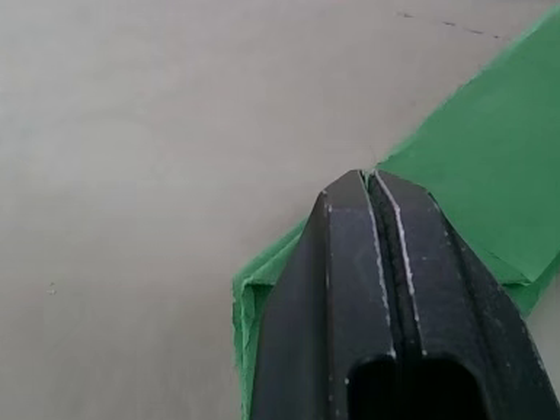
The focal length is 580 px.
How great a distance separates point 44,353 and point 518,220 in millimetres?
85

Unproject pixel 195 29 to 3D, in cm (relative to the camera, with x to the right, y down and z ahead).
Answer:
(-2.1, -4.6, 14.3)

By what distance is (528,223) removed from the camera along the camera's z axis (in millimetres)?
100

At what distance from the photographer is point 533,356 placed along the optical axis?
62mm

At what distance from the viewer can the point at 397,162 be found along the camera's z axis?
0.376ft

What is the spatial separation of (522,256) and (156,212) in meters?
0.069

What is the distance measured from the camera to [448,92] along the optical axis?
0.131 m

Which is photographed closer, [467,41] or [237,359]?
[237,359]

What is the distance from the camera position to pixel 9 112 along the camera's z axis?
0.422 feet

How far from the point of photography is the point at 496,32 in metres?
0.142

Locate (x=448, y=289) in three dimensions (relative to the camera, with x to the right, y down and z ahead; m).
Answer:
(0.019, 0.009, 0.064)

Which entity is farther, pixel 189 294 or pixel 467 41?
pixel 467 41

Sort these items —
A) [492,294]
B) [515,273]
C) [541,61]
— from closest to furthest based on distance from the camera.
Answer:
[492,294] < [515,273] < [541,61]

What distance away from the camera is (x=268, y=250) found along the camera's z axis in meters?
0.109

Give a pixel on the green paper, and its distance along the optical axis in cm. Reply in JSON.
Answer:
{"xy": [541, 135], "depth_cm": 11.0}

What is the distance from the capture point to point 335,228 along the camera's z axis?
0.240 ft

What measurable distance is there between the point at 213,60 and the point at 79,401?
80 mm

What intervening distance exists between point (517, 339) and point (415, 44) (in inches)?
3.77
